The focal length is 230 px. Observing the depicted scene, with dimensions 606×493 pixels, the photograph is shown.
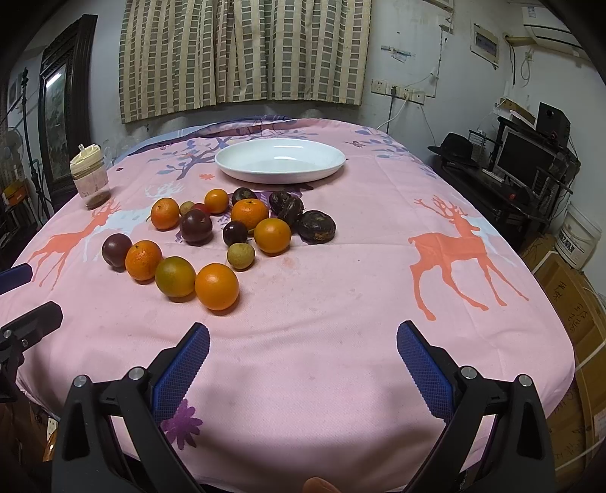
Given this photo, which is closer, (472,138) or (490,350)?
(490,350)

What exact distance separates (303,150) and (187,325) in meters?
0.464

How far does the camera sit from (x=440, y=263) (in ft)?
0.778

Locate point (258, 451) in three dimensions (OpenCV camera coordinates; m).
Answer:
(-0.026, 0.110, 0.098)

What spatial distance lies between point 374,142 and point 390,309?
64.6 centimetres

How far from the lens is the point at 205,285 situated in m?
0.172

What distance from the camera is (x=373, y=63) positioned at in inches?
36.19

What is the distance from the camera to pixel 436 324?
0.586 feet

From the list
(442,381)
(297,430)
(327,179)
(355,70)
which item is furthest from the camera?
(355,70)

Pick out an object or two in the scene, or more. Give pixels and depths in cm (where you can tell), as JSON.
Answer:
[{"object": "empty white plate", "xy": [281, 160], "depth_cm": 47.2}, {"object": "lidded jar", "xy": [90, 178]}, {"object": "bucket", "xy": [577, 239]}]

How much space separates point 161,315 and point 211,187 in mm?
258

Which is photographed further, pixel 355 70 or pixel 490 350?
pixel 355 70

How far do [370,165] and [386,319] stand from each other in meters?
0.393

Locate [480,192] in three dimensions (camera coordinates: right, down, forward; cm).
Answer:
(84.7, -31.6, 85.2)

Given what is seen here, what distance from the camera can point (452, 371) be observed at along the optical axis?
63mm

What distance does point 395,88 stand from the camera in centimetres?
100.7

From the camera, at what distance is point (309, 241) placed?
26.4cm

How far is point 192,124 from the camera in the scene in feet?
3.599
